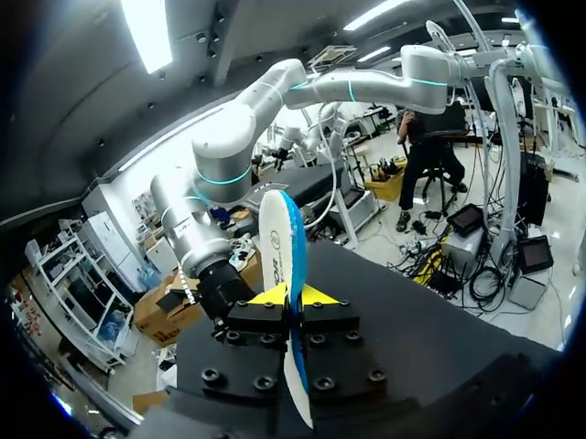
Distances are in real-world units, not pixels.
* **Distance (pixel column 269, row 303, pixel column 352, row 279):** 1.4 ft
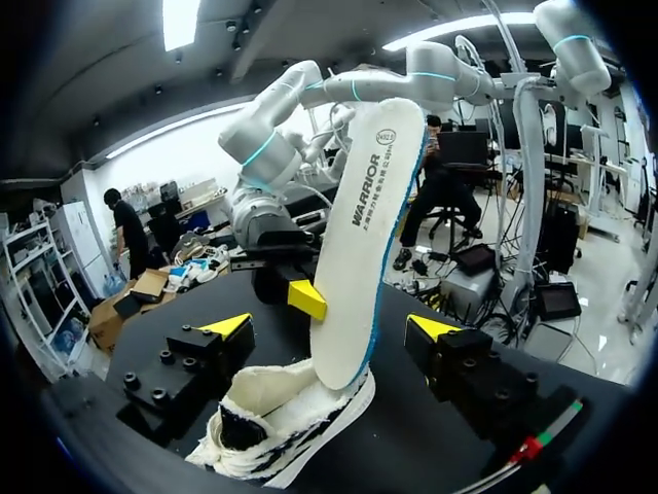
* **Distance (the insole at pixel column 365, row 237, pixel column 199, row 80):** 15.9 ft
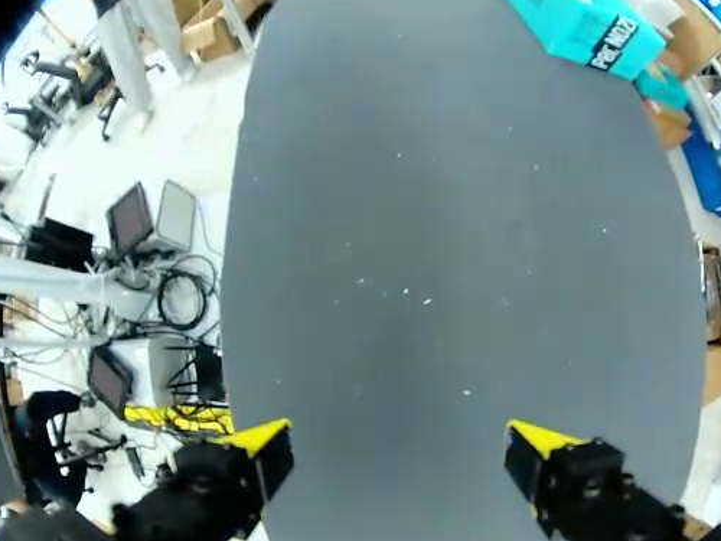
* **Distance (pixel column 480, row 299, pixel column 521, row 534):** 1.0 ft
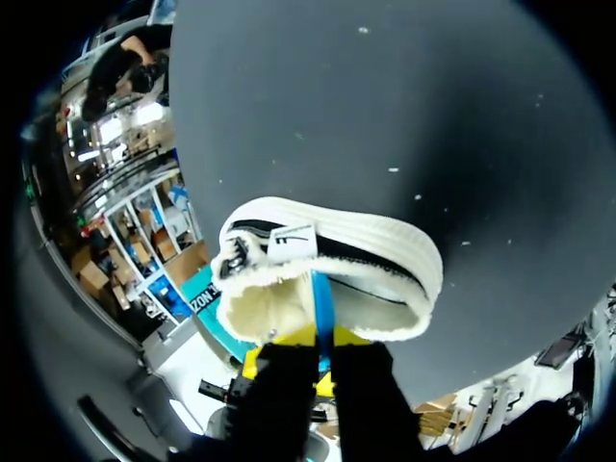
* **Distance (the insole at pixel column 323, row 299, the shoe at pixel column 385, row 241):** 0.2 ft
